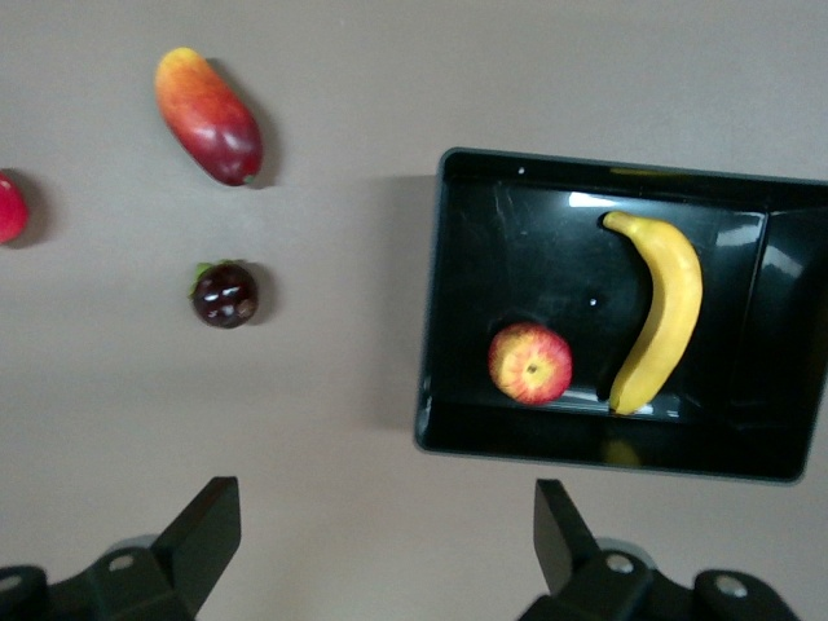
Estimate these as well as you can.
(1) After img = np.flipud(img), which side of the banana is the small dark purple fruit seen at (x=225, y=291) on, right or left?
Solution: left
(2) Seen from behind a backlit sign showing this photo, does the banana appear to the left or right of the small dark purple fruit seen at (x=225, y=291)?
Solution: left
